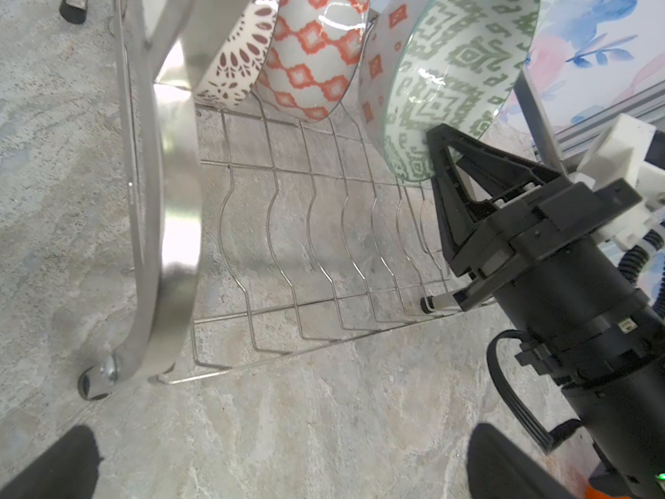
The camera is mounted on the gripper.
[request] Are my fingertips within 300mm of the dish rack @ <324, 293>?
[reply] Yes.
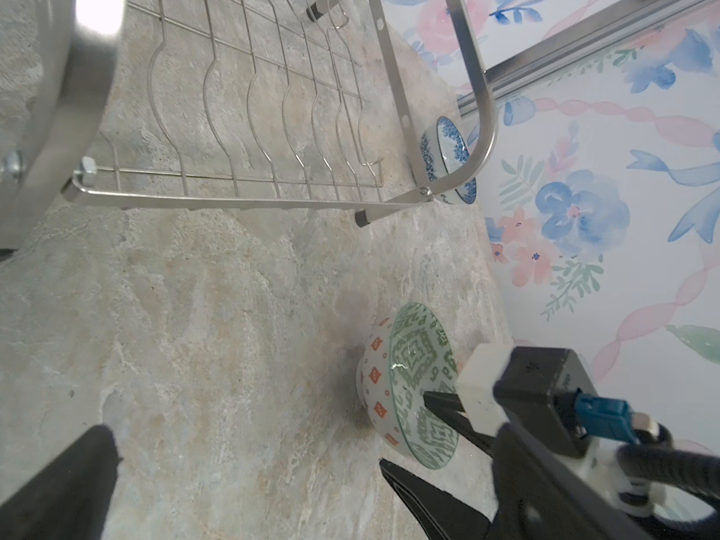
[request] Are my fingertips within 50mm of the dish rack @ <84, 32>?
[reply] No.
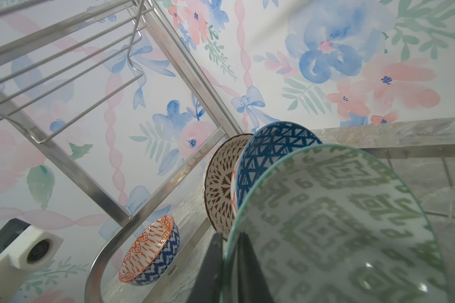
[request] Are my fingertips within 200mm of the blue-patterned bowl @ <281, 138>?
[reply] Yes.
